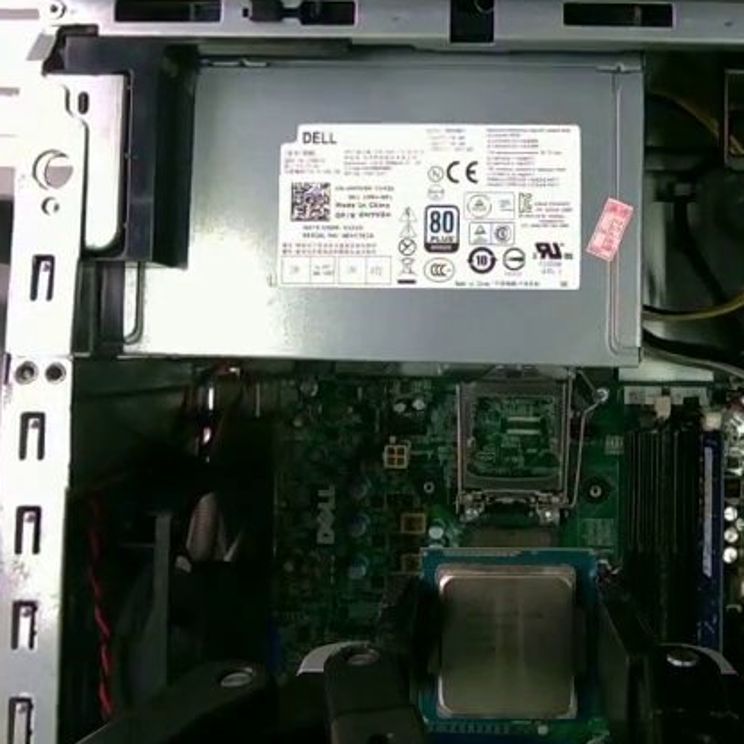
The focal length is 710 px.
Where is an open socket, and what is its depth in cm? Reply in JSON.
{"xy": [515, 435], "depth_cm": 31.8}
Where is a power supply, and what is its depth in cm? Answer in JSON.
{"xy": [415, 211], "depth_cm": 18.1}
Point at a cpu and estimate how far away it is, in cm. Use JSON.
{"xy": [507, 642], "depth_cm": 14.9}
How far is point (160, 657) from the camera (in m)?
0.177
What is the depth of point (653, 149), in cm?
32.7
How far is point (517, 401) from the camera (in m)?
0.318
